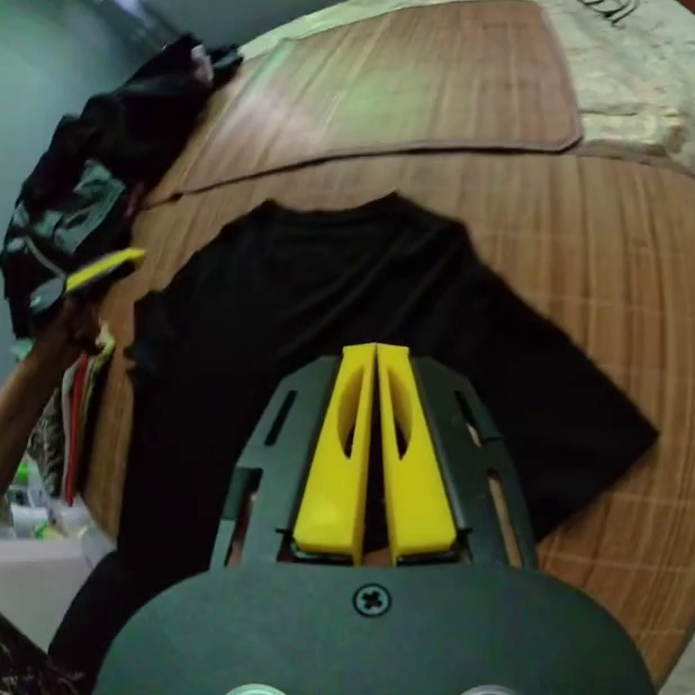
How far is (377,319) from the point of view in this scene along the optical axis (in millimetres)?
316

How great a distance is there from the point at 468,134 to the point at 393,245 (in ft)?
0.58

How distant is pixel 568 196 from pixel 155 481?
2.319 ft

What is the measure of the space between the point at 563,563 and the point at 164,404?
0.58 meters

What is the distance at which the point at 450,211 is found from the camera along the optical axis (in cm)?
29.3

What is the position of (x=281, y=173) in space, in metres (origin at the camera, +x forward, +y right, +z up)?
(0.462, -0.112, 0.281)

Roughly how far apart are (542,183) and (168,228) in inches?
29.34

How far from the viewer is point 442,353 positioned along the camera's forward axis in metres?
0.27

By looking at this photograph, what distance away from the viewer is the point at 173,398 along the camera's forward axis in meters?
0.48

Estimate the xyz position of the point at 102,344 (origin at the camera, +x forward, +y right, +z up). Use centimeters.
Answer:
(64.6, -60.8, 1.2)

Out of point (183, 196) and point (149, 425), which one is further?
point (183, 196)

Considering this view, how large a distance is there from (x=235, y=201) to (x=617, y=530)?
0.71 metres

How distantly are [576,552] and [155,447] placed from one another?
601mm

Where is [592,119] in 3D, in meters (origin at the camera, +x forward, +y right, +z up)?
(0.239, 0.281, 0.279)

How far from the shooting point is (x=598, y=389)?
19.1cm

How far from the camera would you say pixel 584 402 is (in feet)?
0.64

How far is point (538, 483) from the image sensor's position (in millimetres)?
202

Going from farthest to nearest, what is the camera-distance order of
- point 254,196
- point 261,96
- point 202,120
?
point 202,120
point 261,96
point 254,196

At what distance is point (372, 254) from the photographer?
0.33m

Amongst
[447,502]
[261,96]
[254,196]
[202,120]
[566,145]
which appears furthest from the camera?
[202,120]

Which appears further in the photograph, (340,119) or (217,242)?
(217,242)

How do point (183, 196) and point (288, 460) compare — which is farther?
point (183, 196)

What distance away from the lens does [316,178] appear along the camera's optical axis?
1.327 ft
